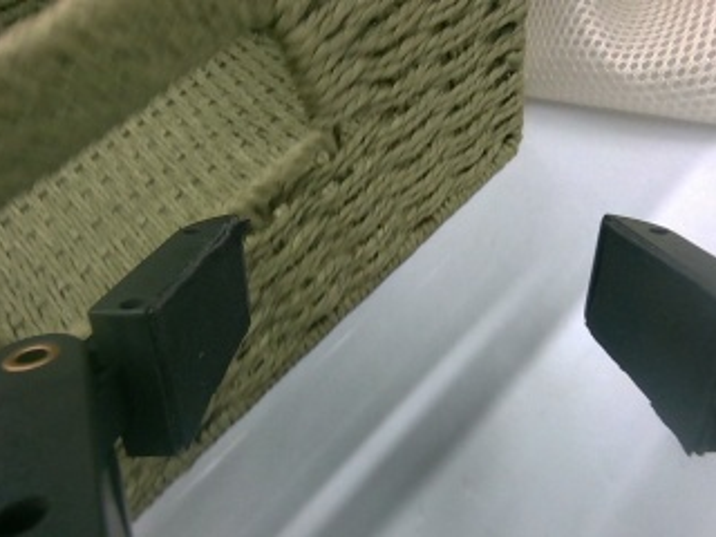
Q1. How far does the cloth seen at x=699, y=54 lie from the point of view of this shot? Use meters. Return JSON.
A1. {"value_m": 0.163}

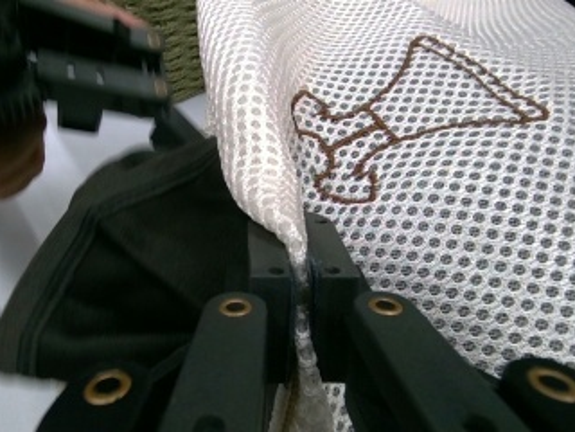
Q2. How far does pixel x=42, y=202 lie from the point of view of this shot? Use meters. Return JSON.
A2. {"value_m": 0.241}

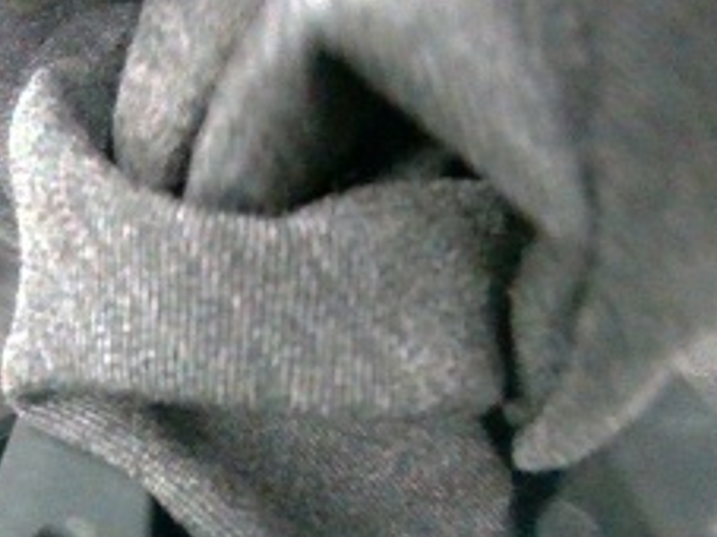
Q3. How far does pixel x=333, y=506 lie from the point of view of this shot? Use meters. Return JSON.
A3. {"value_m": 0.064}

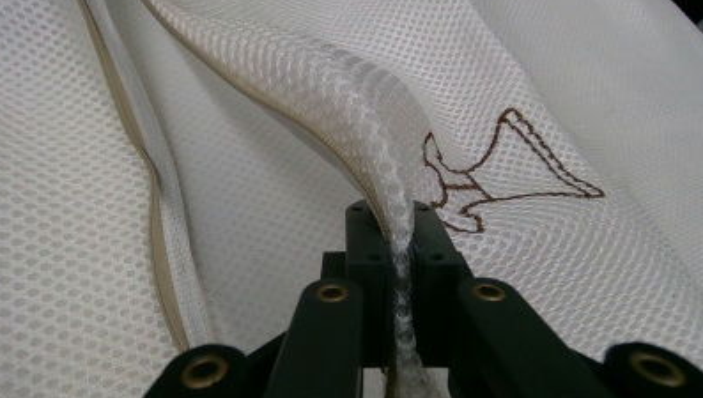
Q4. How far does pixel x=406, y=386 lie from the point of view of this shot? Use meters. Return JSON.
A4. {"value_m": 0.082}

